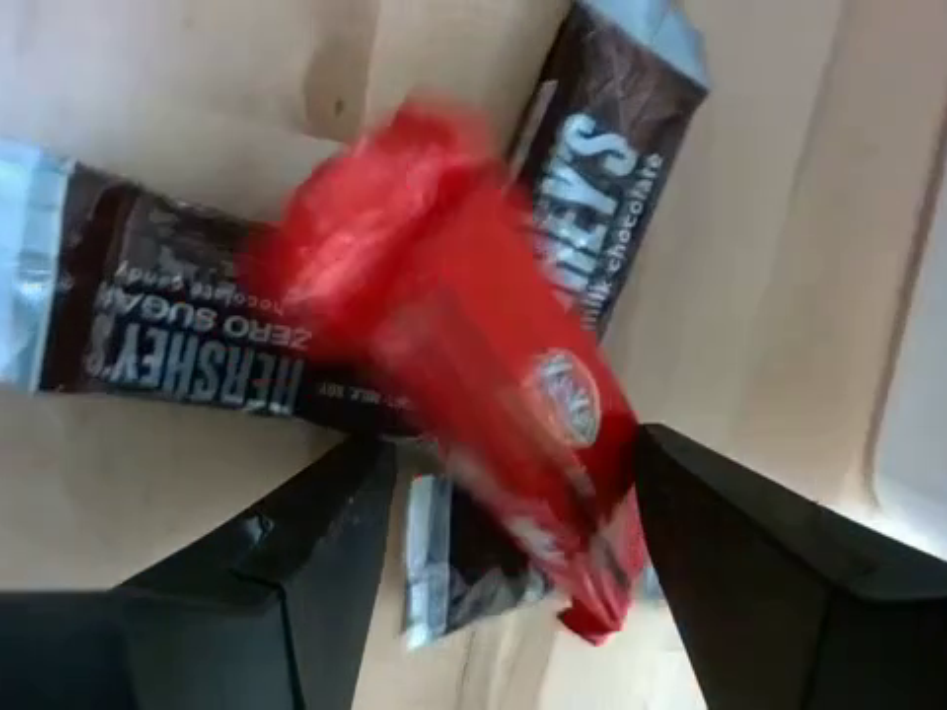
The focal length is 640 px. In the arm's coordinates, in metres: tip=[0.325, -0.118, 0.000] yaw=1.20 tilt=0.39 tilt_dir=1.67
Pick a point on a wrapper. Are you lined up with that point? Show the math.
Wrapper: pixel (579, 533)
Spot straight below the gripper: (527, 459)
Gap right in the picture ~ 0.001 m
Gap up in the picture ~ -0.006 m
Picture right, in the arm's axes = (cos(yaw), sin(yaw)) = (cos(1.20), sin(1.20)) = (0.362, 0.932)
Picture up, in the arm's axes = (-sin(yaw), cos(yaw)) = (-0.932, 0.362)
Move = gap right * picture right + gap up * picture up = 0.001 * (0.362, 0.932) + (-0.006) * (-0.932, 0.362) = (0.006, -0.001) m
Target = tip + move = (0.325, -0.118) + (0.006, -0.001) = (0.331, -0.119) m
Length of the move = sqrt(0.006**2 + (-0.001)**2) = 0.006 m
Lined up (within 0.02 m)? 0.006 < 0.02, so yes
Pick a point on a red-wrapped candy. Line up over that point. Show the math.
Red-wrapped candy: pixel (470, 338)
Spot straight below the gripper: (527, 459)
Gap right in the picture ~ -0.017 m
Gap up in the picture ~ 0.024 m
Picture right, in the arm's axes = (cos(yaw), sin(yaw)) = (cos(1.20), sin(1.20)) = (0.362, 0.932)
Picture up, in the arm's axes = (-sin(yaw), cos(yaw)) = (-0.932, 0.362)
Move = gap right * picture right + gap up * picture up = -0.017 * (0.362, 0.932) + 0.024 * (-0.932, 0.362) = (-0.029, -0.007) m
Target = tip + move = (0.325, -0.118) + (-0.029, -0.007) = (0.296, -0.125) m
Length of the move = sqrt((-0.029)**2 + (-0.007)**2) = 0.030 m
Lined up before moving (within 0.02 m)? 0.030 >= 0.02, so no
